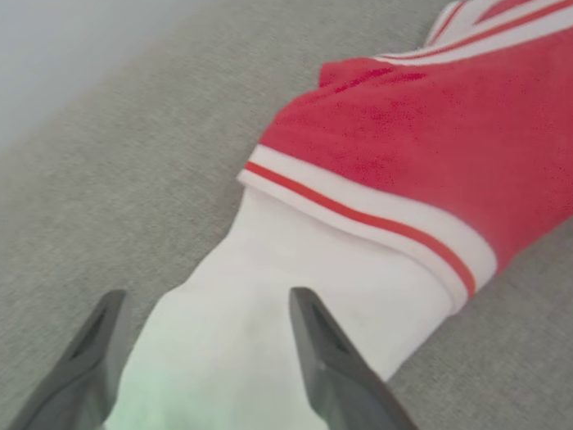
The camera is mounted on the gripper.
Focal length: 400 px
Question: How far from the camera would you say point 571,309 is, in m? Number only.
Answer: 0.162

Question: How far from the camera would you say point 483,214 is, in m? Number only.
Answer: 0.142

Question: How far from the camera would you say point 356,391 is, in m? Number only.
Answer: 0.076

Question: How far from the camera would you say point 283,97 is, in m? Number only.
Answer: 0.209

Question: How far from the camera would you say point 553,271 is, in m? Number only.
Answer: 0.168

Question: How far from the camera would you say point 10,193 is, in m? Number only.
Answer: 0.186

